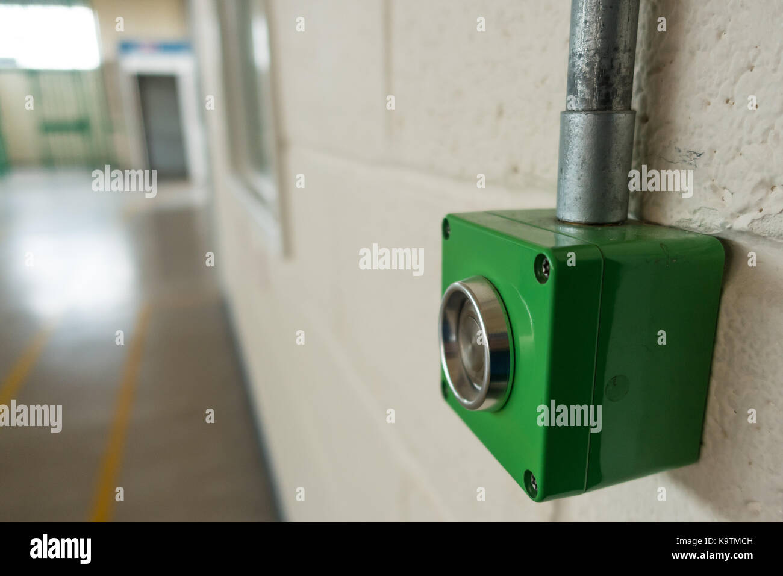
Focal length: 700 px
### The surface at (480, 192) or the green metal switch box, farther from camera? Format: JSON
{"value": "surface at (480, 192)"}

### Can you tell how far the surface at (760, 225) is from the camera? (Unit: centimeters) Format: JSON
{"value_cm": 19.3}

### distance from camera to the metal push button ring? (Unit: centimeters) Format: JSON
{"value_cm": 23.7}

### How much is the distance from the metal push button ring seen at (475, 343) to the green metal switch box seen at (578, 344)? (Unit: centimeters) Format: JSON
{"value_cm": 4.8}

### Estimate the real-world distance between the surface at (480, 192) and the surface at (488, 60). (Unit: centimeters) Format: JSON
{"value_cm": 5.6}

### Camera-to-surface at (488, 60) range? (Unit: centimeters) Format: JSON
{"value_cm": 29.5}

### Say the depth of the surface at (721, 73). (Unit: centimeters) Format: JSON
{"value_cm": 19.7}

### How long would a straight line from the surface at (760, 225) to the surface at (721, 73) be? (Unit: centimeters) Format: JSON
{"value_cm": 4.4}

